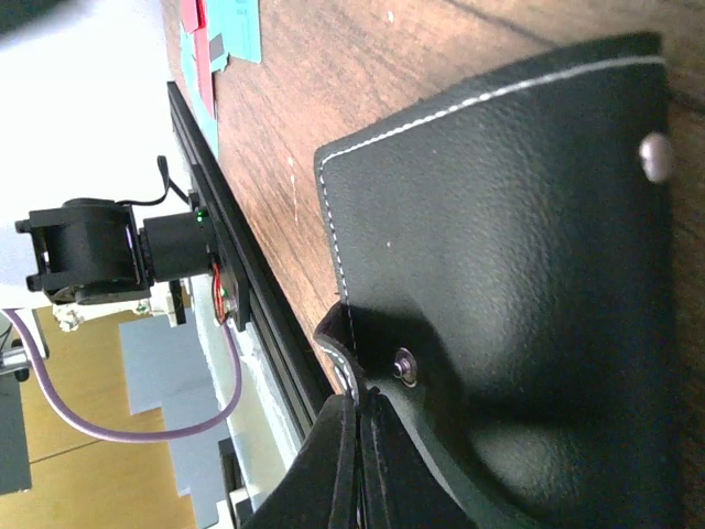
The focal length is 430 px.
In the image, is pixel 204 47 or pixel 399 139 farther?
pixel 204 47

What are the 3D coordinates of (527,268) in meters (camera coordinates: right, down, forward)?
(0.027, 0.001, 0.065)

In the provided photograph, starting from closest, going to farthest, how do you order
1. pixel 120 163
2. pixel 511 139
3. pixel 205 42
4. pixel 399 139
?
pixel 511 139 < pixel 399 139 < pixel 205 42 < pixel 120 163

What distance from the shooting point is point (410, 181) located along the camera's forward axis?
8.6 centimetres

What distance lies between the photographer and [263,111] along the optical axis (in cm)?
23.1

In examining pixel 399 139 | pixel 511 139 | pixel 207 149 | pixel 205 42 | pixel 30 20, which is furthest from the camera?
pixel 30 20

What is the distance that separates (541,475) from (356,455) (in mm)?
33

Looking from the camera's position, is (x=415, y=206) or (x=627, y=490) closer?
(x=627, y=490)

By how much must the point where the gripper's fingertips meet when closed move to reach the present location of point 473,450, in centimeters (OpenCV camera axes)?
(2.3, 0.3, -0.8)

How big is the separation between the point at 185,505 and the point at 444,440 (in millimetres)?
3501

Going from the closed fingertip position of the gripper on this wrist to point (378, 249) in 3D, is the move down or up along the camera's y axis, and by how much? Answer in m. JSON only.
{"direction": "up", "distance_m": 0.038}

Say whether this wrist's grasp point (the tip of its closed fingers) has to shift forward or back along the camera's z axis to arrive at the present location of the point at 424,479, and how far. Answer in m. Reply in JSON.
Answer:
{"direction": "back", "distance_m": 0.037}

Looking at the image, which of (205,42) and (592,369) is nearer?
(592,369)

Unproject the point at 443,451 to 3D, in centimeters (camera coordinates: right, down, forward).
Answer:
(2.1, 4.1, 9.5)

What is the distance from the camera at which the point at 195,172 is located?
1.496 feet

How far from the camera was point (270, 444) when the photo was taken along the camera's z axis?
0.416 meters

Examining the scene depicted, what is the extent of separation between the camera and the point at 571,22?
0.235ft

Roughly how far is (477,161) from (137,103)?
66.1cm

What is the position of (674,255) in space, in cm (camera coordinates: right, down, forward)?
(4.9, -0.1, 6.5)

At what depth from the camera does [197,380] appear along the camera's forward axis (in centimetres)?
366.4

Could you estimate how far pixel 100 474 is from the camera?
3037mm

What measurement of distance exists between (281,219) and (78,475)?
3.689 m

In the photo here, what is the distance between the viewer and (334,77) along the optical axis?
0.152 meters

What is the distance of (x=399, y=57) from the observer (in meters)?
0.116

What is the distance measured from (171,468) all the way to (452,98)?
364.6 centimetres

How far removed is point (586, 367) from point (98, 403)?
160.74 inches

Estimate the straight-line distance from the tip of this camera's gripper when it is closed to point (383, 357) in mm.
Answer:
20
